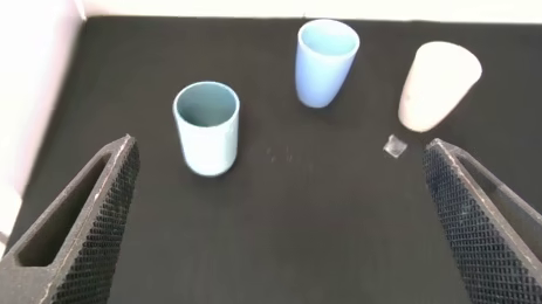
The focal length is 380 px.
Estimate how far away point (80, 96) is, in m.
0.57
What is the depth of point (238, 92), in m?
0.57
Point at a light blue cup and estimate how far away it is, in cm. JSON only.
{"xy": [327, 38], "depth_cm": 51.1}
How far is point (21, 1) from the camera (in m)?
0.49
